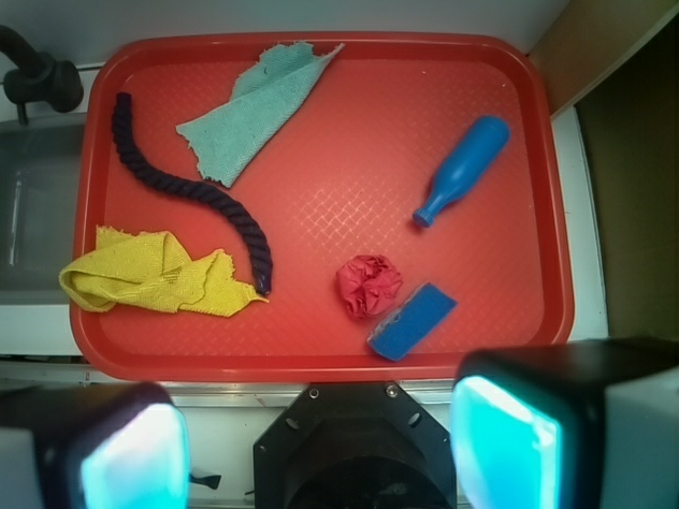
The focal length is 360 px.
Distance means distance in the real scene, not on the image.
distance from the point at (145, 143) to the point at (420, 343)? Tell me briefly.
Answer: I get 11.3 inches.
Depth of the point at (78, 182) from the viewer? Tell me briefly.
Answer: 10.8 inches, roughly.
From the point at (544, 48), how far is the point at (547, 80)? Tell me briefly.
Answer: I'd say 1.2 inches.
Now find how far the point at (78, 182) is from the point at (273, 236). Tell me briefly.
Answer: Approximately 6.6 inches.
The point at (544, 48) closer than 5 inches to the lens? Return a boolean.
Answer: False
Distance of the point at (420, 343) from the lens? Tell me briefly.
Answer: About 11.3 inches from the camera.
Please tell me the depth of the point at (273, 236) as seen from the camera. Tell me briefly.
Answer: Around 11.5 inches.
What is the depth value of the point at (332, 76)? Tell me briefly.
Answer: Around 12.2 inches.
